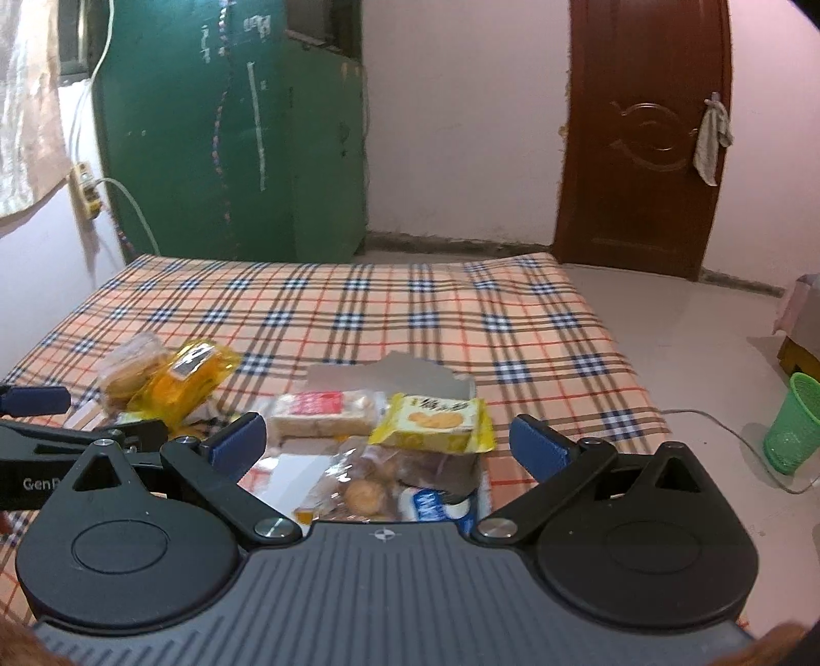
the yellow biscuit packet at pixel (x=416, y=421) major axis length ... 8.3 cm.
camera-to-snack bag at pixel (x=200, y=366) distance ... 31.2 cm.
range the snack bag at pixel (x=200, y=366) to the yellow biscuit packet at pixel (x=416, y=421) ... 19.7 cm.
